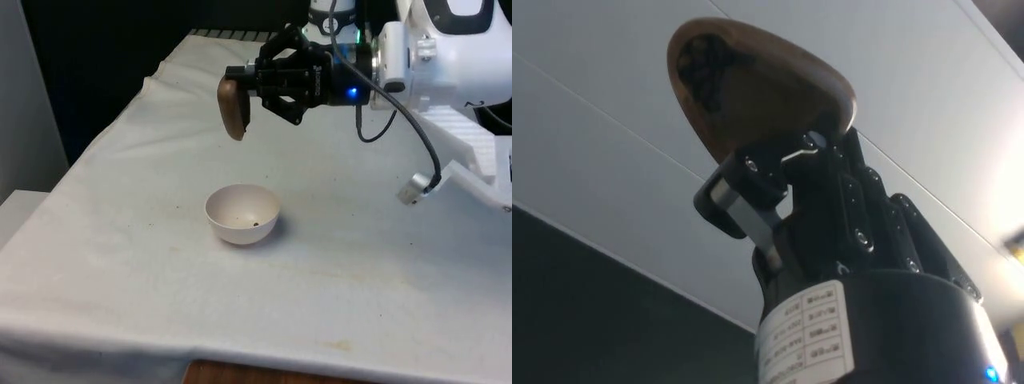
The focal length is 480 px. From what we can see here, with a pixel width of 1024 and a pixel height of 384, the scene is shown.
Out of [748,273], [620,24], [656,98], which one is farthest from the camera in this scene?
[748,273]

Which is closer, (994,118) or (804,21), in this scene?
(804,21)

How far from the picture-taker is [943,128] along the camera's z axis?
1.269 m

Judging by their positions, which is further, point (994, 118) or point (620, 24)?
point (994, 118)

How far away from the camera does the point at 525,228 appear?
4.394 ft

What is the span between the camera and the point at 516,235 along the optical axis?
1.316m

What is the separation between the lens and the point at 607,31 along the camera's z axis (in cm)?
109.3

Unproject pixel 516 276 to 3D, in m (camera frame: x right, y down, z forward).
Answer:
(-0.653, 0.197, 1.270)

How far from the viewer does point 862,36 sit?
3.722 feet

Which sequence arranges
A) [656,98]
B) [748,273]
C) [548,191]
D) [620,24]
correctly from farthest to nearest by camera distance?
[748,273]
[548,191]
[656,98]
[620,24]

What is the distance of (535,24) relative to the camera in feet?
3.536

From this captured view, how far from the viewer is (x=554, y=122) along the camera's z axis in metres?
1.216

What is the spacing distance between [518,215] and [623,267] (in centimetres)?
32.8

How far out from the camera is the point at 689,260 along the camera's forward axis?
1507 mm

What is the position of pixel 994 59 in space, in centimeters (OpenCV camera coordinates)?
(53.3, -33.7, 116.3)

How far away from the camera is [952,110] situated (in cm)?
124.1

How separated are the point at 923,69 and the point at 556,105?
2.918 ft

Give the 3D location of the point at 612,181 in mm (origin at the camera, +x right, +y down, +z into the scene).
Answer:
(-427, -52, 1327)

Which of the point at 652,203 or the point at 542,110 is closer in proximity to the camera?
the point at 542,110

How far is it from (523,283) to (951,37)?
1.222 m

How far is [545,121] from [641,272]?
1.790ft

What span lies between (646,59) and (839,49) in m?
0.449

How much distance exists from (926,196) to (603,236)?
0.939 meters
